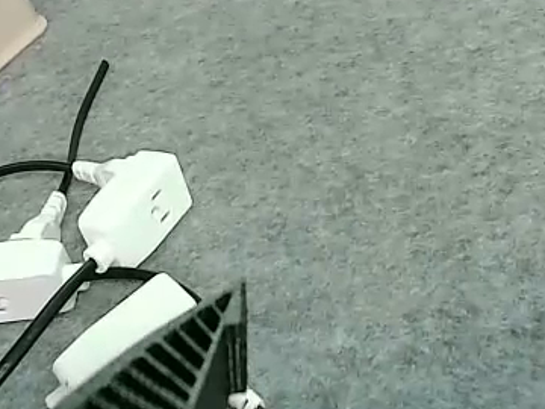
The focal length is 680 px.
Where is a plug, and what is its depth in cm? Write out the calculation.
Pixel: (133, 212)
Edge pixels: (91, 258), (174, 158)
Size in the image = sqrt((174 - 91)^2 + (258 - 158)^2) = 130 px
Physical size ≈ 5.4 cm
Distance from the camera = focal length * physical size / size in the image = 680 * 5.4 / 130 = 28.2 cm
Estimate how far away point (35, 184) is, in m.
0.340
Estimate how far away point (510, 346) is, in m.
0.217
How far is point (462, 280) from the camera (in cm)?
23.9
